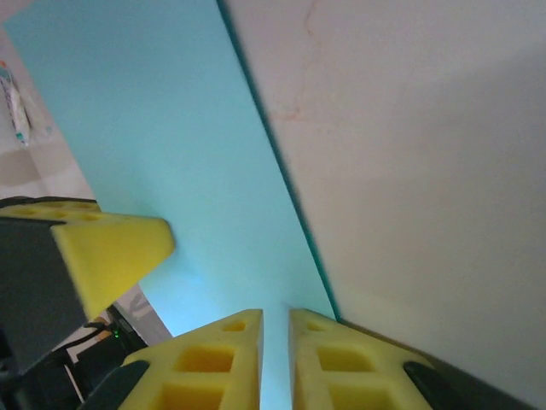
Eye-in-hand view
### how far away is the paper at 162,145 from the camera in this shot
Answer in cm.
Roughly 11.0 cm from the viewpoint.

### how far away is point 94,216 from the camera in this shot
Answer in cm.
Roughly 13.3 cm from the viewpoint.

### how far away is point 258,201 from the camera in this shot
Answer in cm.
Roughly 9.0 cm from the viewpoint.

